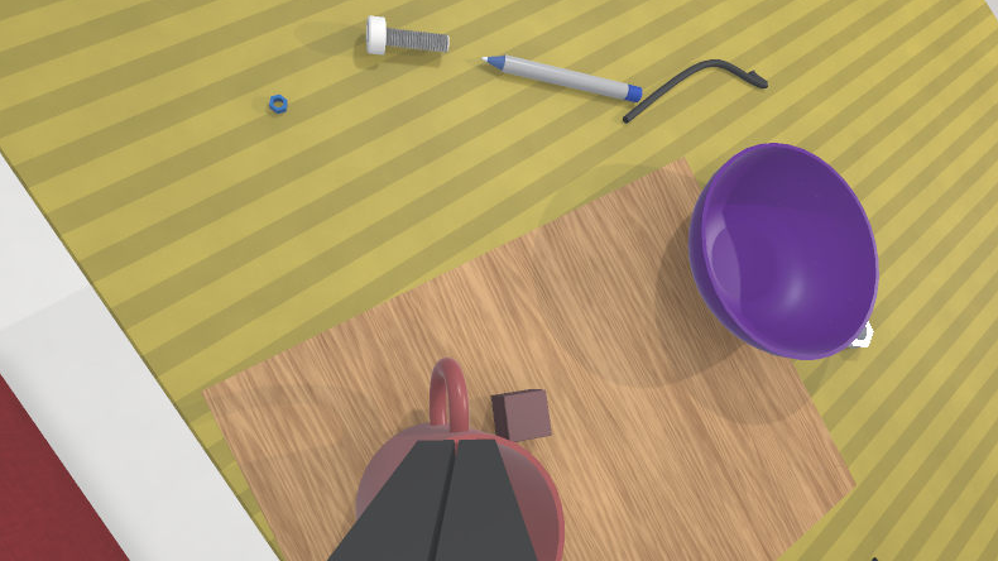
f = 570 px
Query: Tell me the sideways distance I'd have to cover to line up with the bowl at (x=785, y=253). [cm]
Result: My estimate is 22.7 cm to the right.
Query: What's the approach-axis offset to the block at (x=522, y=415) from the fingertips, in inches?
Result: Looks like 8.3 in.
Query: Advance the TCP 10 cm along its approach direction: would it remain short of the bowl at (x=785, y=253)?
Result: Yes
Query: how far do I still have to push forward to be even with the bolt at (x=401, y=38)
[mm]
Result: Looks like 318 mm.
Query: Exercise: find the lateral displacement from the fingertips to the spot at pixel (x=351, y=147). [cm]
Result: Should be 9.1 cm to the left.
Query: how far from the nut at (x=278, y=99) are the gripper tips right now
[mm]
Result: Estimated at 317 mm.
